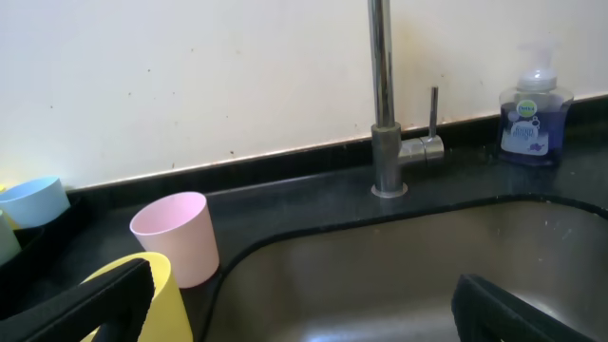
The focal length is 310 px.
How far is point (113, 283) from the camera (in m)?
0.079
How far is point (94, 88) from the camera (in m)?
0.449
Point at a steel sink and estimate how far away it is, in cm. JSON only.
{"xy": [399, 275], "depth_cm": 39.0}
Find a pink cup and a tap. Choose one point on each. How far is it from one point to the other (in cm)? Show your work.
Pink cup: pixel (174, 237), depth ≈ 29.1 cm
Tap: pixel (382, 105), depth ≈ 38.2 cm
Offset across the image ≈ 26.1 cm
Depth offset = 38.2 - 29.1 = 9.1 cm
Distance = √(offset across the image² + depth offset²) = √(26.1² + 9.1²) = 27.6 cm
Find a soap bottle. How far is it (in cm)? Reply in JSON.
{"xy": [535, 109], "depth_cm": 39.3}
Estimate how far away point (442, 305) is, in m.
0.387
